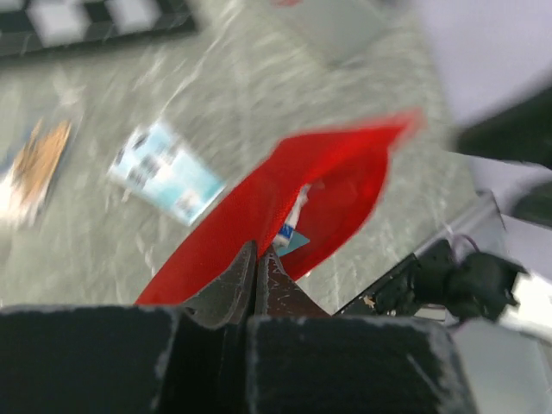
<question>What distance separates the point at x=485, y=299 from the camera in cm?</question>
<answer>41.8 cm</answer>
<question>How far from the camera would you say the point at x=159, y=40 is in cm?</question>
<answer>37.7 cm</answer>
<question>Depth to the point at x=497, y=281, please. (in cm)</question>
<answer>42.0 cm</answer>
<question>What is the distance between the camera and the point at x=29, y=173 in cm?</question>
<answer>29.7 cm</answer>
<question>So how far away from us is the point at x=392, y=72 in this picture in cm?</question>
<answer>56.6 cm</answer>
